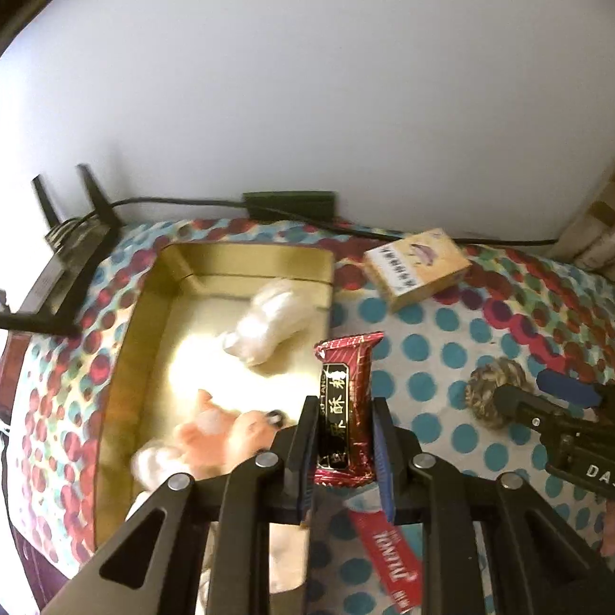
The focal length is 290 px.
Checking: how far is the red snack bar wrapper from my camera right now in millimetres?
112 mm.
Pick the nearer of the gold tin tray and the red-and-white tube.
The red-and-white tube.
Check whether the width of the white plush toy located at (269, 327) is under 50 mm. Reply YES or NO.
YES.
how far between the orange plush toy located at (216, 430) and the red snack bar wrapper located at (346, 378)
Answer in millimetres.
100 mm.
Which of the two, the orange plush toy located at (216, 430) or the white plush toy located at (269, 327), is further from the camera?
The white plush toy.
